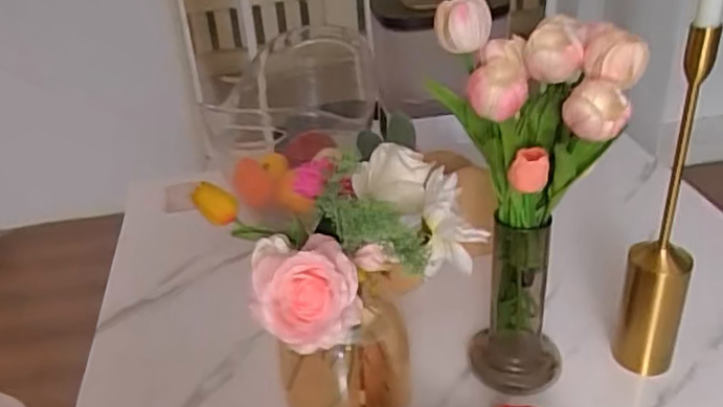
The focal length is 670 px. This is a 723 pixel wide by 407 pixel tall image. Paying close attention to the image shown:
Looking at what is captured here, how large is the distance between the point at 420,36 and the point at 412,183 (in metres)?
0.356

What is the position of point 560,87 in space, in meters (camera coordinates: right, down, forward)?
(0.165, -0.098, 0.577)

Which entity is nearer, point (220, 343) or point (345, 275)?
point (345, 275)

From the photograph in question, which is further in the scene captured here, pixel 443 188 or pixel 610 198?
pixel 610 198

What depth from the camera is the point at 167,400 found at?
2.816ft

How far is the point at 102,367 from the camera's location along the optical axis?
2.833ft

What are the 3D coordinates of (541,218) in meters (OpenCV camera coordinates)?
(0.171, 0.014, 0.660)

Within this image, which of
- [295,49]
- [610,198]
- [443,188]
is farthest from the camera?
[295,49]

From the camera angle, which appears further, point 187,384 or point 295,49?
point 295,49

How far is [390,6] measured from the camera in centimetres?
93.3

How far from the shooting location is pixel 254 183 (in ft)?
3.518

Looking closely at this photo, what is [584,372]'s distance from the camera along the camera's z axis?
0.772 m

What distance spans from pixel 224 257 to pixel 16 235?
6.722 ft

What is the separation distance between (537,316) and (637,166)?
0.505 metres

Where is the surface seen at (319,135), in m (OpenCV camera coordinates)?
(-0.077, -0.122, 1.191)

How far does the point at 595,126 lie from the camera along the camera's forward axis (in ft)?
1.694

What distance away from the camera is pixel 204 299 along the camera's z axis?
91.5 centimetres

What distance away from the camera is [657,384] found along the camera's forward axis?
0.755m

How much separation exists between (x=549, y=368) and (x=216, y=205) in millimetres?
413

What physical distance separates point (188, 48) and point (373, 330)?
7.225ft

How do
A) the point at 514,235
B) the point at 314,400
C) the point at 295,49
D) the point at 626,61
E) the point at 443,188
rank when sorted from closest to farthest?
the point at 626,61 < the point at 443,188 < the point at 514,235 < the point at 314,400 < the point at 295,49

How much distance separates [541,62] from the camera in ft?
1.790

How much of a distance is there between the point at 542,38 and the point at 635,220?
1.939 feet
